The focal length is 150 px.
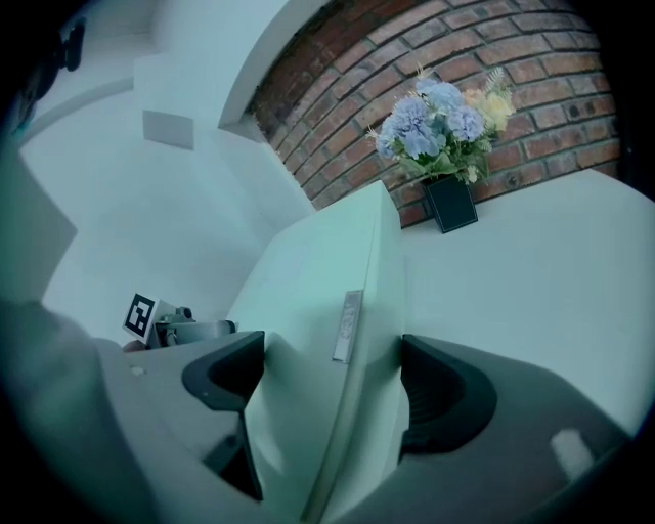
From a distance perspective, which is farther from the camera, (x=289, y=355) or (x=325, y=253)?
(x=325, y=253)

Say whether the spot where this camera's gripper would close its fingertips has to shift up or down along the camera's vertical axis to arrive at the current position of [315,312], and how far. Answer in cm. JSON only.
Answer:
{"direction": "up", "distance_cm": 2.5}

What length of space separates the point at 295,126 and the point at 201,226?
0.460 m

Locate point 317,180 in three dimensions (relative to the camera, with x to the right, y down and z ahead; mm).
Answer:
(-45, -275, 500)

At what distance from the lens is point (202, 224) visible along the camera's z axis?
43.4 centimetres

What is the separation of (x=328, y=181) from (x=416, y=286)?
418 millimetres

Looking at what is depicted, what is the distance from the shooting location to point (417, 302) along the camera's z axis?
224 millimetres

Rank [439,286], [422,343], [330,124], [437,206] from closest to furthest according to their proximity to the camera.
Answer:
[422,343] → [439,286] → [437,206] → [330,124]

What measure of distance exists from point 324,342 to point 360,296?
2.7 centimetres

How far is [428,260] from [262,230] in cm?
47.5

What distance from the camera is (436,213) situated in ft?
0.938

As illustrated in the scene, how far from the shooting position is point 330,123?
361 mm

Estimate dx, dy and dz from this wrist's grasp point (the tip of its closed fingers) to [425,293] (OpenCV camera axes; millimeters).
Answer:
(160, 1, 120)

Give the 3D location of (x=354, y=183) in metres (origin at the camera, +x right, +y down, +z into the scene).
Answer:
(0.073, -0.236, 0.446)

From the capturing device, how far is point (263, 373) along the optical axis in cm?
7.8

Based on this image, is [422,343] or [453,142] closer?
[422,343]

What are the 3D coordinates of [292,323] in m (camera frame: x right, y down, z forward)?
(-0.024, 0.039, 0.089)

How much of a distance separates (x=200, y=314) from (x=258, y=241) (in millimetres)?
315

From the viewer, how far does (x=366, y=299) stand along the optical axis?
2.66 inches

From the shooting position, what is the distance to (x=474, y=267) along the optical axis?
0.627ft

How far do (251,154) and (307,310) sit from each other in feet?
1.996

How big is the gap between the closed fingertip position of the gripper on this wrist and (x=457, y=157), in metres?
0.304

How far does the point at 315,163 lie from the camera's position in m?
0.462

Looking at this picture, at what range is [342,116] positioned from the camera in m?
0.335

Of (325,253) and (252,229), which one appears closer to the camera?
(325,253)

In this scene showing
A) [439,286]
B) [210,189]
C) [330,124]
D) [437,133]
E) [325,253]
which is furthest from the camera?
[210,189]

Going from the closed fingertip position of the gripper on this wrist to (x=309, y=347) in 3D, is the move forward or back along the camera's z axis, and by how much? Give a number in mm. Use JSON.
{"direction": "back", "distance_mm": 36}
